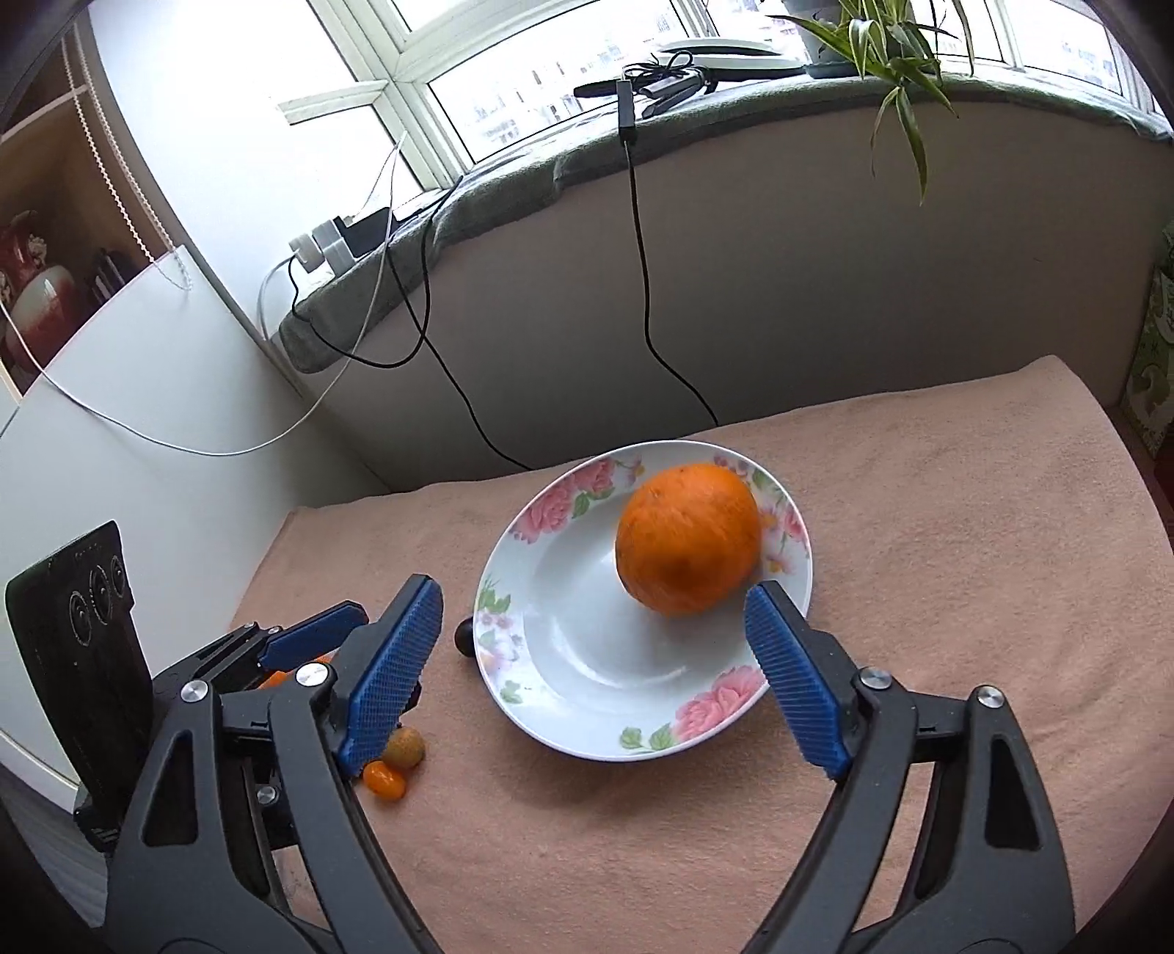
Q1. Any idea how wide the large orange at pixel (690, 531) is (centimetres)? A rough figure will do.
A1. It measures about 7cm.

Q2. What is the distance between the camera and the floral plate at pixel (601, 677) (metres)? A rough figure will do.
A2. That's 0.21m.

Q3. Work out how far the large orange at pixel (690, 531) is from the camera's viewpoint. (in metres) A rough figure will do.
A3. The large orange at pixel (690, 531) sits about 0.18m away.

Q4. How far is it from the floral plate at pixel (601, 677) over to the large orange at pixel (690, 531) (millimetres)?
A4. I get 93mm.

